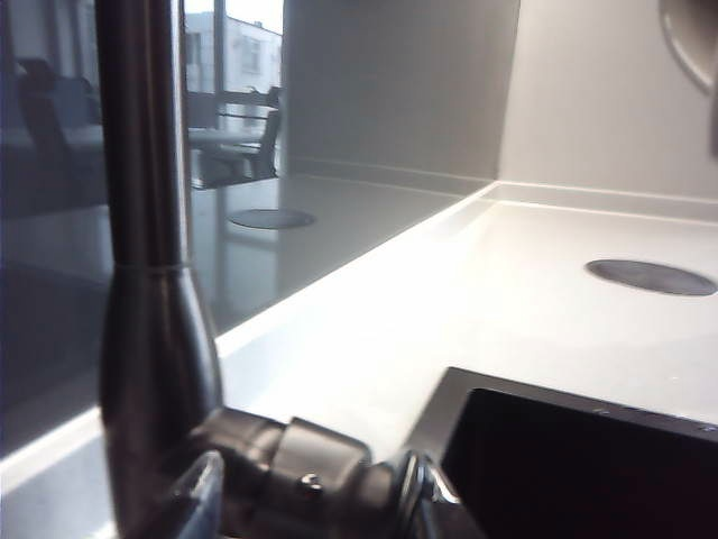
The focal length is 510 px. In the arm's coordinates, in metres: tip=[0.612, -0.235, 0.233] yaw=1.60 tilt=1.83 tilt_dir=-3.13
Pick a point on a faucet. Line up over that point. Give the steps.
Faucet: pixel (300, 480)
Spot straight below the gripper: below the picture
Error right in the picture ~ -0.013 m
Error up in the picture ~ 0.049 m
Picture right, in the arm's axes = (cos(yaw), sin(yaw)) = (cos(1.60), sin(1.60)) = (-0.029, 1.000)
Picture up, in the arm's axes = (-sin(yaw), cos(yaw)) = (-1.000, -0.029)
Move = error right * picture right + error up * picture up = -0.013 * (-0.029, 1.000) + 0.049 * (-1.000, -0.029) = (-0.049, -0.014) m
Goal = tip + move = (0.612, -0.235) + (-0.049, -0.014) = (0.563, -0.249) m
Distance to move = sqrt((-0.049)**2 + (-0.014)**2) = 0.051 m
Lined up before moving (within 0.02 m)? 0.051 >= 0.02, so no
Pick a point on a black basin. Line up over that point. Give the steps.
Black basin: pixel (542, 463)
Spot straight below the gripper: below the picture
Error right in the picture ~ 0.129 m
Error up in the picture ~ 0.246 m
Picture right, in the arm's axes = (cos(yaw), sin(yaw)) = (cos(1.60), sin(1.60)) = (-0.029, 1.000)
Picture up, in the arm's axes = (-sin(yaw), cos(yaw)) = (-1.000, -0.029)
Move = error right * picture right + error up * picture up = 0.129 * (-0.029, 1.000) + 0.246 * (-1.000, -0.029) = (-0.250, 0.122) m
Goal = tip + move = (0.612, -0.235) + (-0.250, 0.122) = (0.362, -0.113) m
Distance to move = sqrt((-0.250)**2 + 0.122**2) = 0.278 m
Lined up before moving (within 0.02 m)? 0.278 >= 0.02, so no
